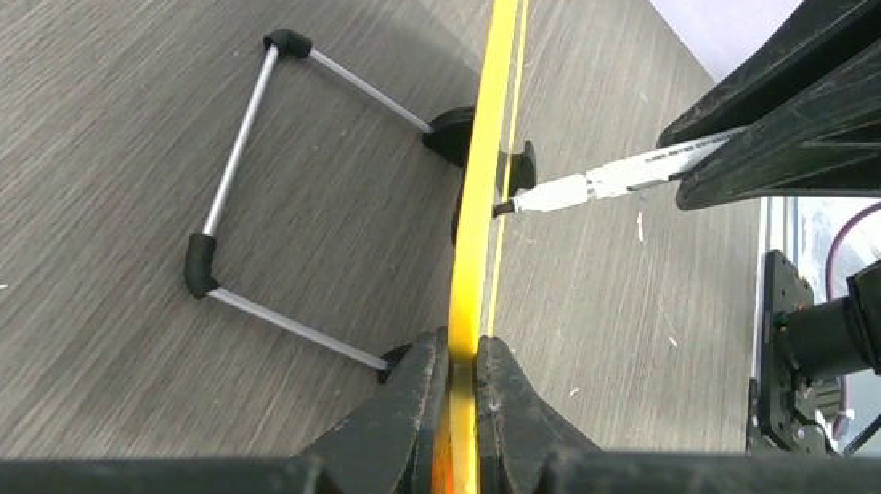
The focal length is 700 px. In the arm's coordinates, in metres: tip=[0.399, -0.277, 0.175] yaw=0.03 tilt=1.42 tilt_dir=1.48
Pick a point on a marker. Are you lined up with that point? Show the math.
Marker: pixel (652, 169)
Where the gripper would land if it went straight down: (204, 475)
Error right in the image ≈ 0.056 m
Error up in the image ≈ 0.063 m
Image right, in the arm's axes = (cos(yaw), sin(yaw)) = (cos(0.03), sin(0.03)) = (1.000, 0.030)
Image up, in the arm's axes = (-sin(yaw), cos(yaw)) = (-0.030, 1.000)
Move = error right × image right + error up × image up = 0.056 × (1.000, 0.030) + 0.063 × (-0.030, 1.000) = (0.054, 0.065) m
Target = tip + move = (0.399, -0.277) + (0.054, 0.065) = (0.453, -0.212) m
Length of the move = √(0.054² + 0.065²) = 0.085 m
Lined up (within 0.02 m)? 0.085 ≥ 0.02, so no
